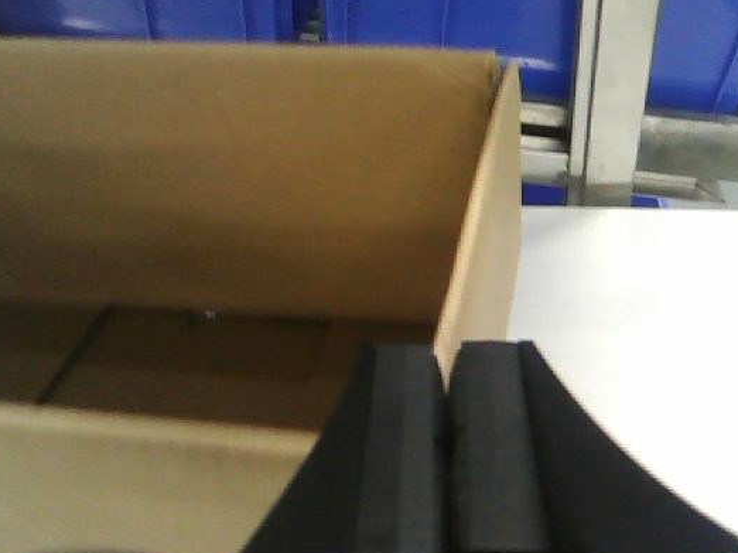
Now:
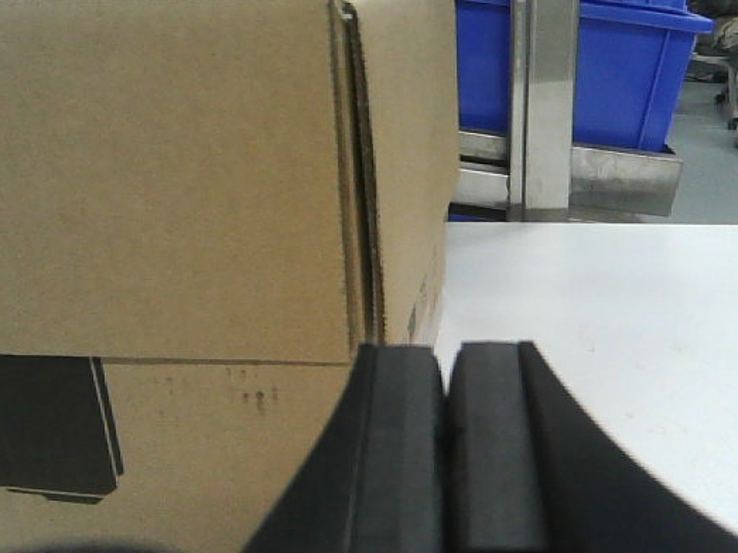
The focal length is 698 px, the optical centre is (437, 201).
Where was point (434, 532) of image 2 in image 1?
on the gripper
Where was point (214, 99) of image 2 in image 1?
hidden
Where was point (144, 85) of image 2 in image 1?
[203, 507]
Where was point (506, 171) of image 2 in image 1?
[566, 149]
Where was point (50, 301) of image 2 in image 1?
out of view
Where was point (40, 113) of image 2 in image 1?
[101, 515]
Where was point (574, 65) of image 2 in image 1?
[650, 49]
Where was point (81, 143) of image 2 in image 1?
[146, 534]
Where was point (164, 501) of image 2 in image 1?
out of view
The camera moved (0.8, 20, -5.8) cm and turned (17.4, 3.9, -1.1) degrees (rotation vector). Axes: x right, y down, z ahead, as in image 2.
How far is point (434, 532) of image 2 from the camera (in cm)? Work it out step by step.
In image 1: it moves with the camera, so can't triangulate
Estimated depth ≈ 7.2 cm
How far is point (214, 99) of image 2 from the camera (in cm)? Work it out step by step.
In image 1: hidden, so can't triangulate
Estimated depth ≈ 24.0 cm
